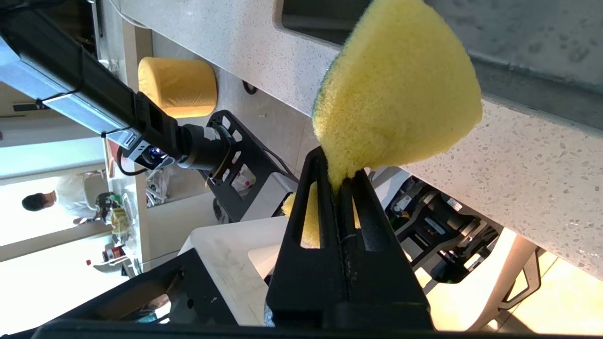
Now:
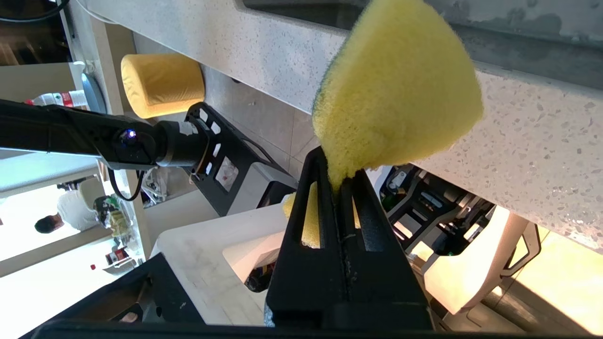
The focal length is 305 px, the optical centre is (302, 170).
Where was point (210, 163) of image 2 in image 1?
[228, 169]
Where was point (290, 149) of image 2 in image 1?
[295, 164]
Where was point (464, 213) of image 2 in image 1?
[466, 242]
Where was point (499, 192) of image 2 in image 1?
[517, 220]
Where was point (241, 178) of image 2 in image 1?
[259, 187]
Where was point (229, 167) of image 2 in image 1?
[247, 175]
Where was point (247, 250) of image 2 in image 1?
[268, 254]
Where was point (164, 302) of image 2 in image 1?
[196, 295]
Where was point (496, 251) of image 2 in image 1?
[496, 282]
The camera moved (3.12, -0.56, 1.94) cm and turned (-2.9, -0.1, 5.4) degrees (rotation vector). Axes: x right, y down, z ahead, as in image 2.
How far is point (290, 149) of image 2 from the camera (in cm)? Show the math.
Same point in image 1: (295, 164)
Lens distortion: small
With the camera's turn undone = (295, 164) rotated by (2.9, 0.1, -5.4) degrees = (294, 149)
Parallax in x = 294 - 290 = 4 px, too small to triangulate
Depth by eye ≈ 178.9 cm
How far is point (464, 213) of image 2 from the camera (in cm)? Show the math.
Same point in image 1: (466, 242)
Lens distortion: small
With the camera's turn undone = (466, 242) rotated by (2.9, 0.1, -5.4) degrees = (470, 210)
Parallax in x = 470 - 464 = 6 px, too small to triangulate
Depth by eye ≈ 101.5 cm
